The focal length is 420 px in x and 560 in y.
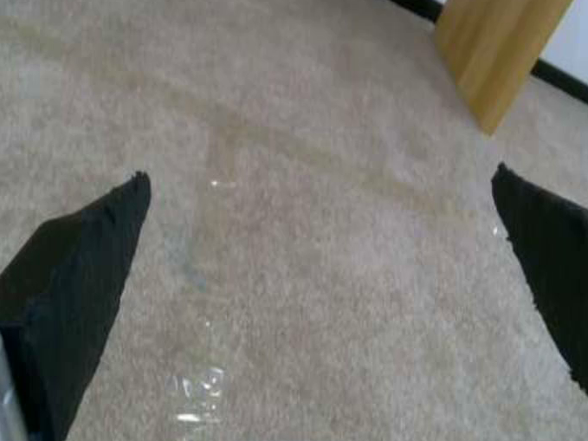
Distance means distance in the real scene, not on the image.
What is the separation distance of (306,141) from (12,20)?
412mm

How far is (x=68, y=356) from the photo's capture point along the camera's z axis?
7.8 cm

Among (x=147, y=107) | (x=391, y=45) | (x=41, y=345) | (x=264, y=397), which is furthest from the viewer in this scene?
(x=391, y=45)

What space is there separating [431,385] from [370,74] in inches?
21.48

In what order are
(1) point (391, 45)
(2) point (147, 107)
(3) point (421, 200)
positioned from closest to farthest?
(2) point (147, 107) → (3) point (421, 200) → (1) point (391, 45)

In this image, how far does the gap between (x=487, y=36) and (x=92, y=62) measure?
852 mm

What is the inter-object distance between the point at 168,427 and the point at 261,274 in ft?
0.520

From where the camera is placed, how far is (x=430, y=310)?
53.4 centimetres

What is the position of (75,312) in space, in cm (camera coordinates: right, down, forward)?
(-4.1, 1.3, 8.0)

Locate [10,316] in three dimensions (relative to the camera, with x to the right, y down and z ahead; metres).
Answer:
(-0.045, 0.011, 0.066)

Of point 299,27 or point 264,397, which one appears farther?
point 299,27

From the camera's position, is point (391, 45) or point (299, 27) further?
point (391, 45)

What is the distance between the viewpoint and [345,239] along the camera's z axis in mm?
546

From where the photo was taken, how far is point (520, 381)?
1.717 ft

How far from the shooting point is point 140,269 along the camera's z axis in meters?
0.403

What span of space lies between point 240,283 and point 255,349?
0.059 meters

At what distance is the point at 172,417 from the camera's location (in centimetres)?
34.0

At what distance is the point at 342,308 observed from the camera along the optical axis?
1.564 feet

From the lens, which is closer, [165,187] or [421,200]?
[165,187]

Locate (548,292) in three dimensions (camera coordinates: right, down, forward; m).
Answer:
(0.061, 0.013, 0.103)

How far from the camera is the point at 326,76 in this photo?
78.8 centimetres

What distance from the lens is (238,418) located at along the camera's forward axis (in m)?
0.360

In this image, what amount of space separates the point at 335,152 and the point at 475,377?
304mm
